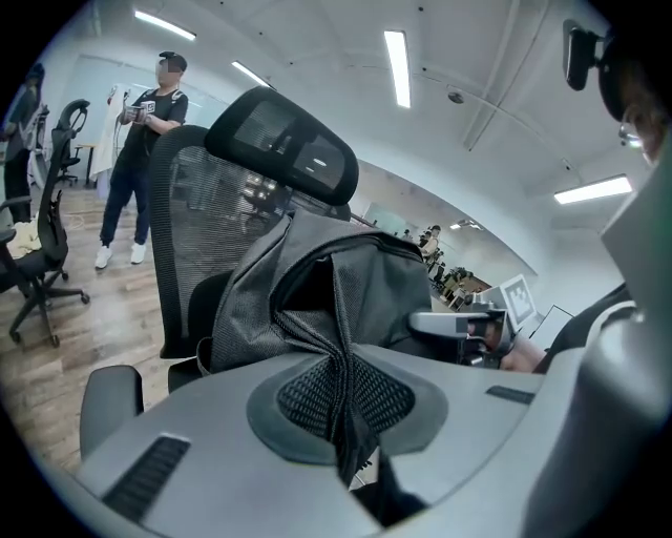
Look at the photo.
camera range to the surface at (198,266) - 1 ft.
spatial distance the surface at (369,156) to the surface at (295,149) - 12 ft.
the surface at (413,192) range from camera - 18 ft.
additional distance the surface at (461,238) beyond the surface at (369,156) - 6 ft.
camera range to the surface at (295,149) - 1 ft.
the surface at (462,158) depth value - 7 ft.
